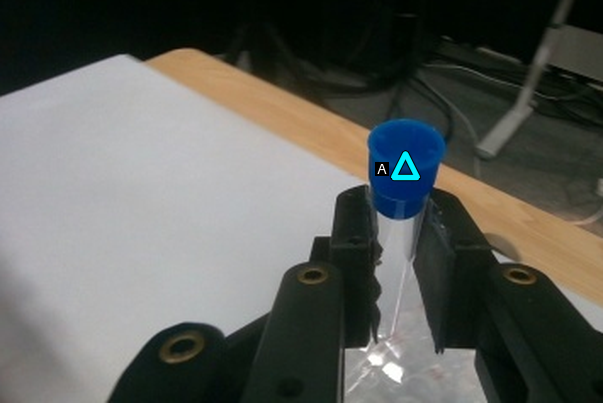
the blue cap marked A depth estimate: 7 centimeters.
